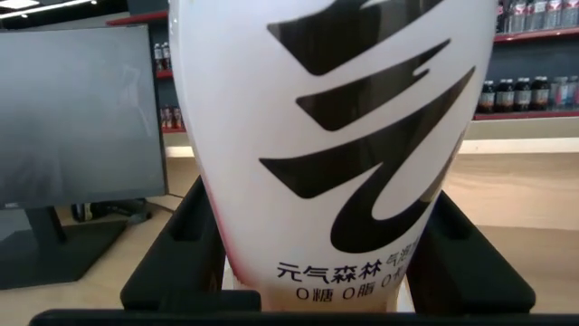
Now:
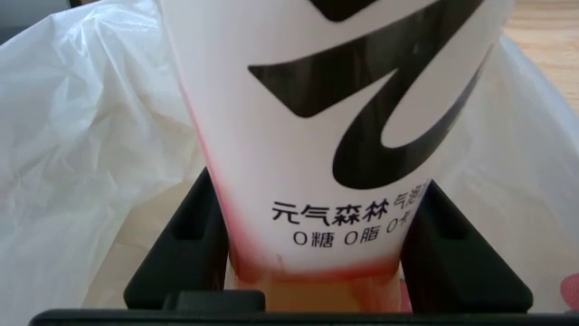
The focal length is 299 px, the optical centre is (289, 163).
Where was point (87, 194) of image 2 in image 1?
hidden
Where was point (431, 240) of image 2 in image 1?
on the gripper
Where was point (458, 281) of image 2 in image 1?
on the gripper
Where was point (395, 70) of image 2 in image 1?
on the gripper
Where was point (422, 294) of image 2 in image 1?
on the gripper
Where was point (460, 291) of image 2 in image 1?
on the gripper
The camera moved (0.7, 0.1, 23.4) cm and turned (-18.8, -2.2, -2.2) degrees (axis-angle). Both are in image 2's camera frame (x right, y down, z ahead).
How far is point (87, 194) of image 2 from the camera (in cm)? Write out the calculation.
Match in image 1: hidden, so can't triangulate
Depth by eye: about 13.7 cm
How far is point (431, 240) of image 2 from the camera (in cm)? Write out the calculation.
Match in image 1: it moves with the camera, so can't triangulate
Depth by eye: about 7.8 cm
